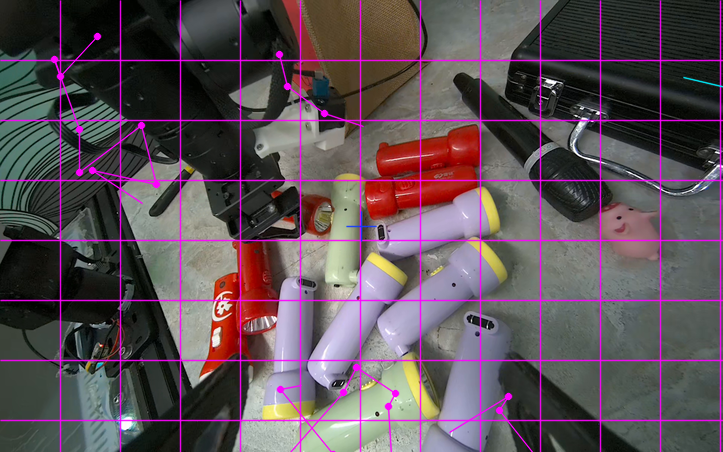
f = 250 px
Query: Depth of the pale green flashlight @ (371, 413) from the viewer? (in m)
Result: 0.205 m
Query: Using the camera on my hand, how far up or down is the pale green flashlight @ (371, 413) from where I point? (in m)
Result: Down 0.133 m
